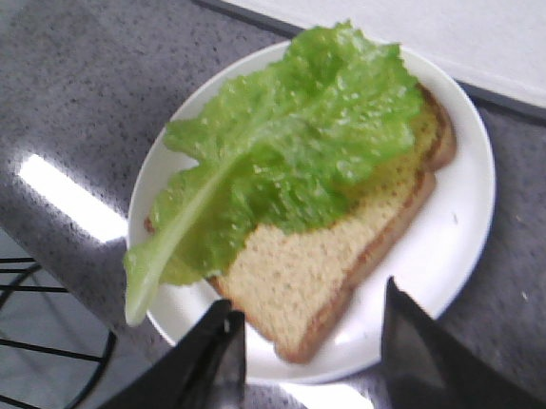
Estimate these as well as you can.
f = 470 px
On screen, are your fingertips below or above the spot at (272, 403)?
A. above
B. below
A.
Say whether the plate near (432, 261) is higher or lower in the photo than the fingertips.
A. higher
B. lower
A.
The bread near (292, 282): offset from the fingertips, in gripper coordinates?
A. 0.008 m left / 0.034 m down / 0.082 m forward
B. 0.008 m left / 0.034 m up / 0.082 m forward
A.
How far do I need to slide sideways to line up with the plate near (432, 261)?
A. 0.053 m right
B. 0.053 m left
A.
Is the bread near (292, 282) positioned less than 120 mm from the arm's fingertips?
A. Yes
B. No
A.
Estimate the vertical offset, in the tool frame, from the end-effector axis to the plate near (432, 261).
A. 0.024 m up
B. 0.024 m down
B.
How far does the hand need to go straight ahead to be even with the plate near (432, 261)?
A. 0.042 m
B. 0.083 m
B.
